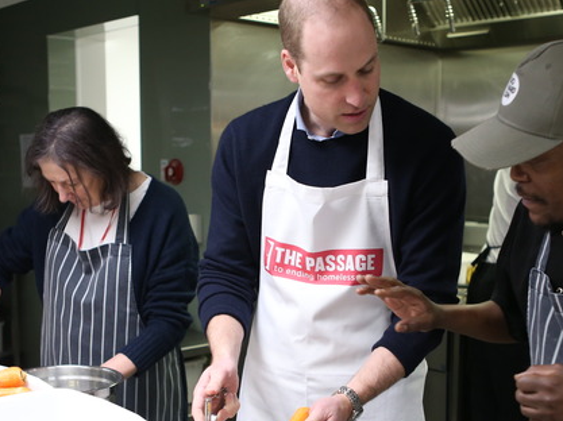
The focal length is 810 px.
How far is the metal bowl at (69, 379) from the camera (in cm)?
183.4
